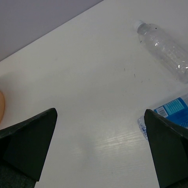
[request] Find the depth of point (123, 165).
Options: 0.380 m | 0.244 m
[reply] 0.380 m
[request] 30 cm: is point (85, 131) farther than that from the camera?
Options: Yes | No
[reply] Yes
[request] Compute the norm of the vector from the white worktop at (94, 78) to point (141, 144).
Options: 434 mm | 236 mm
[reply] 236 mm
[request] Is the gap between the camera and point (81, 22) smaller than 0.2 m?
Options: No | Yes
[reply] No
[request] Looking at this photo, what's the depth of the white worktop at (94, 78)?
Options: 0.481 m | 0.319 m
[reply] 0.481 m
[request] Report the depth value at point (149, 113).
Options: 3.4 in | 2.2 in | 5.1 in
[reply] 5.1 in
